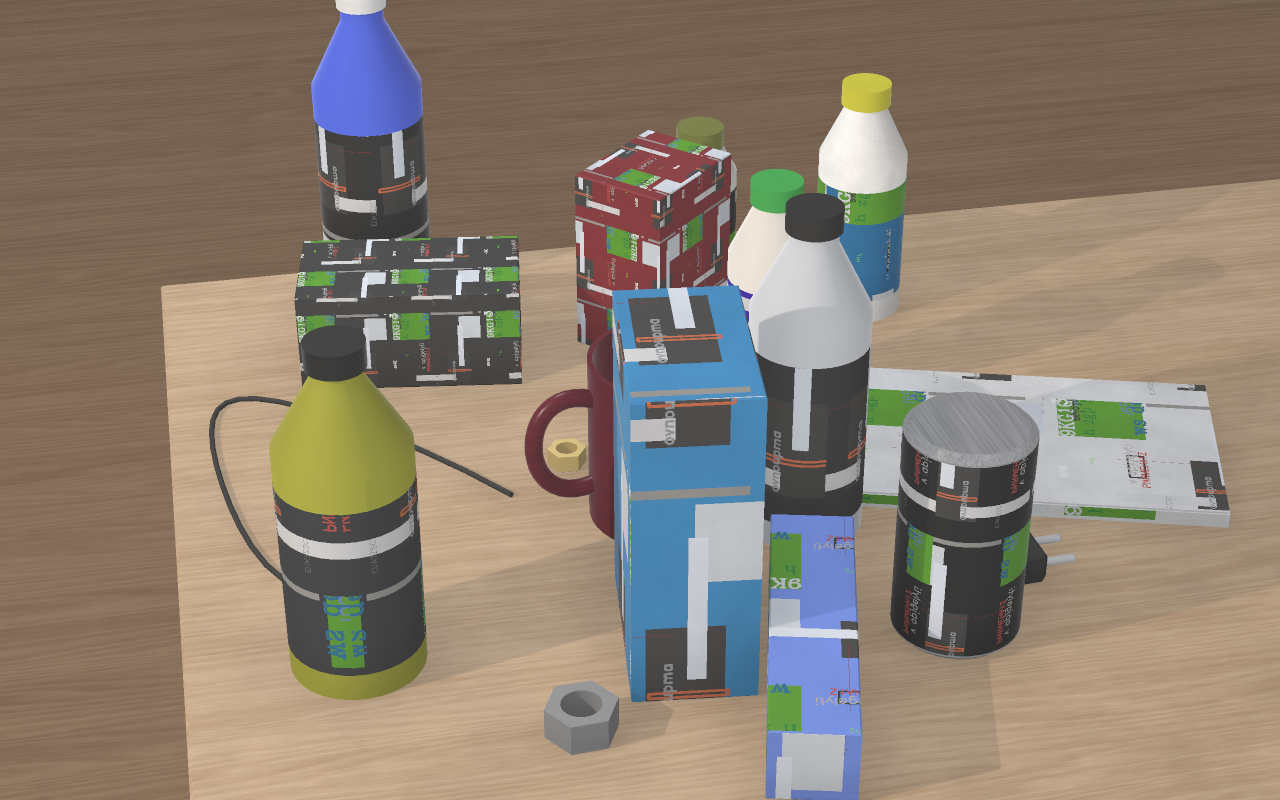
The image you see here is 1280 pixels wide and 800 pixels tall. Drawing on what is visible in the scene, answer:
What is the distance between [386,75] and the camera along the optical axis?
4.572 feet

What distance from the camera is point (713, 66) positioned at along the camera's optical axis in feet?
13.002

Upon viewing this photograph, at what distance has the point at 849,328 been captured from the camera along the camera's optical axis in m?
1.178

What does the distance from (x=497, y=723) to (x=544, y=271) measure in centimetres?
46.4

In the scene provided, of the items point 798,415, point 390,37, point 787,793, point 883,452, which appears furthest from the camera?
point 390,37

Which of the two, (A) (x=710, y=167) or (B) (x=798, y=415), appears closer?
(B) (x=798, y=415)

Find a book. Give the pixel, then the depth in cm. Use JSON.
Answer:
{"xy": [1082, 444], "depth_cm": 131.7}

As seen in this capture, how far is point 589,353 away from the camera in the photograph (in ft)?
4.045

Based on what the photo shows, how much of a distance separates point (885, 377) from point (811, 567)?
0.814 feet

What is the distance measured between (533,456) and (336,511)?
0.579ft

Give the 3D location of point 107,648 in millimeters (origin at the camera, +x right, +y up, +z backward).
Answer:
(-591, -276, -2571)

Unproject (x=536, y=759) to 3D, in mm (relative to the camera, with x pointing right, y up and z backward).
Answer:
(-49, -170, -1097)

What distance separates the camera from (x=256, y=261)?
3.356m

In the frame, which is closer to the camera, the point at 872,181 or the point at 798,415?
the point at 798,415

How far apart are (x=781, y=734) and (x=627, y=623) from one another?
11.8 cm

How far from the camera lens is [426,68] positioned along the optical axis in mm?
3958

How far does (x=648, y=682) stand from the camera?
1.127 m

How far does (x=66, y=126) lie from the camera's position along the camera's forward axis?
12.329 feet
